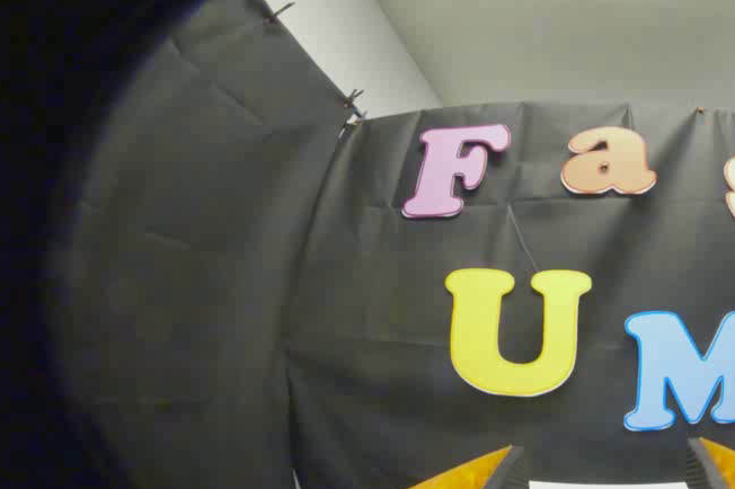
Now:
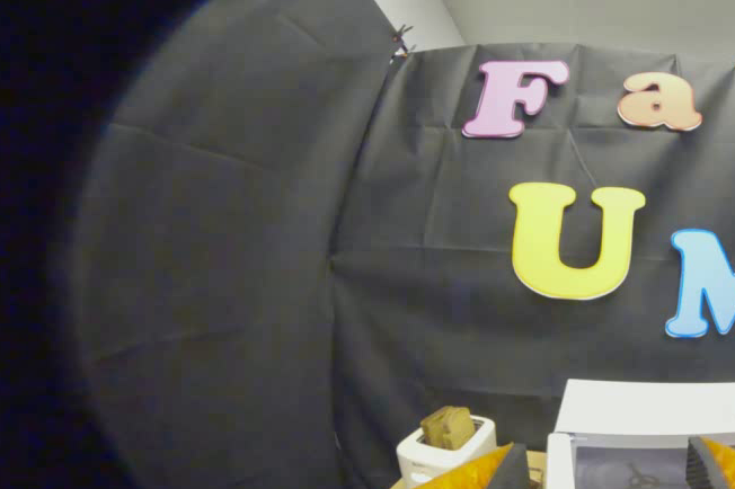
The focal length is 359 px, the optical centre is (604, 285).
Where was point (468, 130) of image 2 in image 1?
[407, 209]
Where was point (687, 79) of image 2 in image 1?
[639, 131]
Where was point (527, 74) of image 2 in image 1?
[466, 142]
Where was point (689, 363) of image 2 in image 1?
[656, 455]
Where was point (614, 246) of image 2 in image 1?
[558, 337]
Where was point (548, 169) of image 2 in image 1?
[487, 251]
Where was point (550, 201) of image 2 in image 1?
[487, 289]
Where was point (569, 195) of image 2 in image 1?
[508, 282]
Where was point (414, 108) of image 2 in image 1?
[358, 184]
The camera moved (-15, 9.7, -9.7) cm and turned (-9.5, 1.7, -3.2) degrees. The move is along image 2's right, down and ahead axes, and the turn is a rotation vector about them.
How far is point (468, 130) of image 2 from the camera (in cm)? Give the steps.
Match in image 1: (407, 209)
Lens distortion: too large to triangulate
Depth ≈ 87.9 cm
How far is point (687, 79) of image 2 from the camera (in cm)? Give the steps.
Match in image 1: (639, 131)
Lens distortion: too large to triangulate
Depth ≈ 90.9 cm
